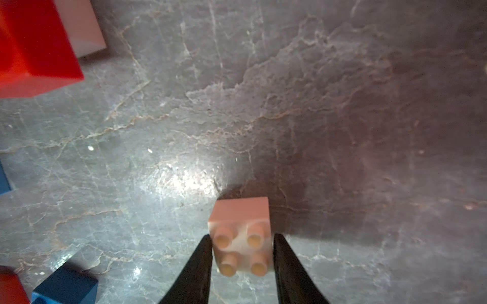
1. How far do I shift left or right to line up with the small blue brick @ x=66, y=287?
Left 13.0 centimetres
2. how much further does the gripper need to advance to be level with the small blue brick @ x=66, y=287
0.7 centimetres
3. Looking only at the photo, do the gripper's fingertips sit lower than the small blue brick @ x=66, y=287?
No
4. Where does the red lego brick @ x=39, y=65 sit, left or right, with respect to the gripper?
Left
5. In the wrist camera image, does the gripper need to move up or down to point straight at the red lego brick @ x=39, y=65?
Up
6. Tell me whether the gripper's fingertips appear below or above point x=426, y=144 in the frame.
Below
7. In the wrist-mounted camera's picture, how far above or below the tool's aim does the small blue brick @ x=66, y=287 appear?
Down 5.5 centimetres
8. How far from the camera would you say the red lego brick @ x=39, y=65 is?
5.9 centimetres
